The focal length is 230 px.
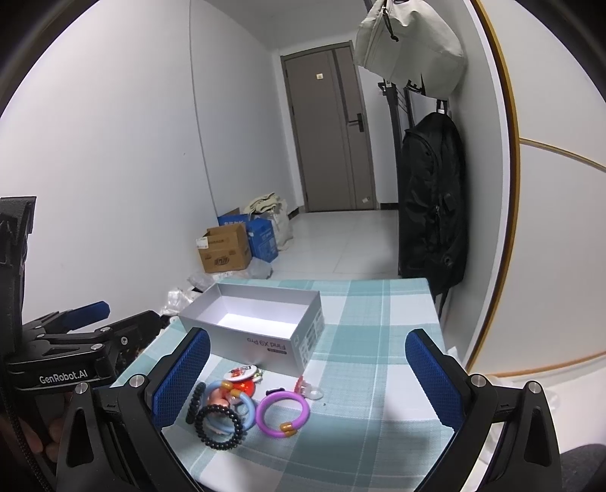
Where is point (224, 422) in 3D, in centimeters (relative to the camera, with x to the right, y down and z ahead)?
(-9.0, 17.0, 19.3)

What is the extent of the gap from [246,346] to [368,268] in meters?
1.166

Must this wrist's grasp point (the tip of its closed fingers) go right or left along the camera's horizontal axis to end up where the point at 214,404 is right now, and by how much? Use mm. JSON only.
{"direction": "left", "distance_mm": 97}

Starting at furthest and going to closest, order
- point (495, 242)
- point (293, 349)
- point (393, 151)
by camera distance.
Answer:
point (393, 151), point (495, 242), point (293, 349)

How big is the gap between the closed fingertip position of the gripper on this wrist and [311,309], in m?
0.147

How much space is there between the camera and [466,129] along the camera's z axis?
35.4 cm

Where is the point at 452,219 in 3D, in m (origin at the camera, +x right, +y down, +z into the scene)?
(0.311, -0.093, 0.433)

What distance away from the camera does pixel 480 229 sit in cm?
37.6

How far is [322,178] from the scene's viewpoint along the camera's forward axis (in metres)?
2.545

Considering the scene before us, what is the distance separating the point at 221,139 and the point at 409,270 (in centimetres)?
151.0

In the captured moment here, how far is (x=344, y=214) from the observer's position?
8.175 feet

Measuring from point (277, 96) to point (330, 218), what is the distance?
61.14 inches

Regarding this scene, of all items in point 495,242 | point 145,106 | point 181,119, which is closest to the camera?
point 495,242

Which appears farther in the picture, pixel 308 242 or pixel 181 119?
pixel 308 242

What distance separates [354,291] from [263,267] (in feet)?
3.347

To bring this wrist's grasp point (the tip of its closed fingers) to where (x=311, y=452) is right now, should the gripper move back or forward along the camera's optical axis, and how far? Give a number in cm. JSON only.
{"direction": "forward", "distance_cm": 2.8}

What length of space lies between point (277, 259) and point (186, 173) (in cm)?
86.0

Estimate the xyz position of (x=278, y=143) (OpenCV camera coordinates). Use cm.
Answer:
(-32.5, -125.3, 222.5)

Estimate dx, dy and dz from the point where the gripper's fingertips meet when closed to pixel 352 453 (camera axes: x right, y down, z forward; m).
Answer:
(0.037, 0.131, 0.022)

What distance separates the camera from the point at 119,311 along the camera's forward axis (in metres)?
0.786

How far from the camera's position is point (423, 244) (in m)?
0.492

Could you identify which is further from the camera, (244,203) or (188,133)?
(244,203)

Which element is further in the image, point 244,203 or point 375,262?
point 244,203

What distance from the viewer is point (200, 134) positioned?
1.206 metres

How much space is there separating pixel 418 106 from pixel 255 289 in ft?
4.032

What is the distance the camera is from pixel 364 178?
7.849ft

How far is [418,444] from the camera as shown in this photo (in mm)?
141
